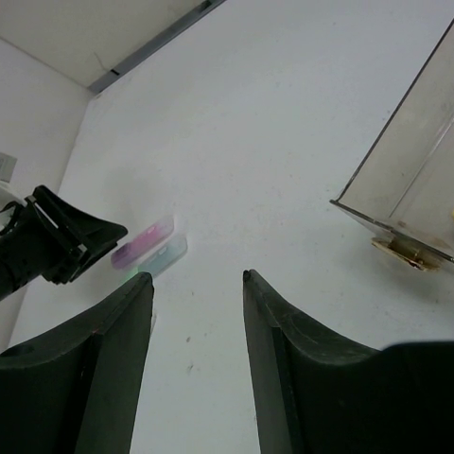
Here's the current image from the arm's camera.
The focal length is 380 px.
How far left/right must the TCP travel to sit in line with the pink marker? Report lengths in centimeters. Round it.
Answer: For the pink marker: 5 centimeters left.
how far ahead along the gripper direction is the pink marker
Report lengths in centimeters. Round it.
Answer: About 22 centimeters along the axis.
